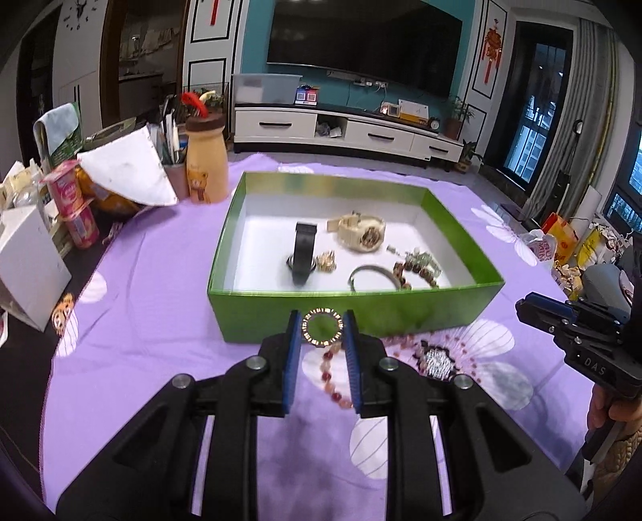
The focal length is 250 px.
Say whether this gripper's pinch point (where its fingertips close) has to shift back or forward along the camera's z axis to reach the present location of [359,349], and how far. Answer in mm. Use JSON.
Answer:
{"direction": "back", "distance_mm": 41}

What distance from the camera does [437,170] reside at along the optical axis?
2.150m

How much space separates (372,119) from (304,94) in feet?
1.833

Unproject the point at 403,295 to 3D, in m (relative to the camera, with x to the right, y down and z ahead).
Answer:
(0.064, 0.032, 0.182)

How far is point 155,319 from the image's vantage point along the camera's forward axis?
0.662 feet

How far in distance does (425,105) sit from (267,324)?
98.40 inches

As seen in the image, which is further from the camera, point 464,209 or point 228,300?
point 464,209

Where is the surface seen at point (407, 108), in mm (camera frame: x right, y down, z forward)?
(797, -1355, 1894)

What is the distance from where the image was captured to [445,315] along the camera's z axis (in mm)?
219

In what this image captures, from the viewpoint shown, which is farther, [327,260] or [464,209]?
[464,209]

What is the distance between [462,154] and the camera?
2148 mm

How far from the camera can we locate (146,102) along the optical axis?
7.271 ft

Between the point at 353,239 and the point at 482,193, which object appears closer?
the point at 353,239

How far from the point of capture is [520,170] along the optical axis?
216.2 centimetres

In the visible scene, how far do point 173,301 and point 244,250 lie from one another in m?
0.109

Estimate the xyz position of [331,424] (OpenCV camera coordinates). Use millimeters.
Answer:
(8, 135, 162)

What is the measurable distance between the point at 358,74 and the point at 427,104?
75.9 centimetres

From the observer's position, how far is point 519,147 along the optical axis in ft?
6.826

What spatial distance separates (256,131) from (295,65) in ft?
2.148

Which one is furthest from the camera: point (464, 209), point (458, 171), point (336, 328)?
point (458, 171)

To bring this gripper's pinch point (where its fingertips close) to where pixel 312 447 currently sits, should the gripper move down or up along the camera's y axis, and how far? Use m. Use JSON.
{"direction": "down", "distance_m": 0.112}

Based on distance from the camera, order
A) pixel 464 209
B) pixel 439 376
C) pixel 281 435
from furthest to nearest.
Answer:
pixel 464 209 → pixel 439 376 → pixel 281 435

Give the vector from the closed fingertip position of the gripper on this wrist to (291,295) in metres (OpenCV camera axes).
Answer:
(-0.020, -0.006, 0.034)

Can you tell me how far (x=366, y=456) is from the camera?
14.1 centimetres

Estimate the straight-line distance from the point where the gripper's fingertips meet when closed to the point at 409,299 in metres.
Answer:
0.091

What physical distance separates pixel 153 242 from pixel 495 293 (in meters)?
0.423

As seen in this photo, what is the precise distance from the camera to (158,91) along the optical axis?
2400 millimetres
